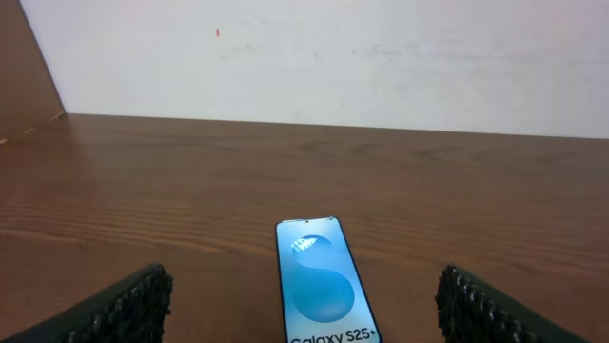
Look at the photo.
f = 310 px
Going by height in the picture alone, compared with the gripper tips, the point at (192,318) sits lower.
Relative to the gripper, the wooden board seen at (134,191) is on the left.
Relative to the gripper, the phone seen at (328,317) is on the right.
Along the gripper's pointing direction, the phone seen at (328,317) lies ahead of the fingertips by 10.6 centimeters.
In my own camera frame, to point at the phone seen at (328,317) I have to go down.
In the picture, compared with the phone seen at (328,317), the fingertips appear higher.
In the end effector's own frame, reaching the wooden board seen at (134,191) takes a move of 23.3 centimeters to the left, 13.4 centimeters down and 29.0 centimeters forward.
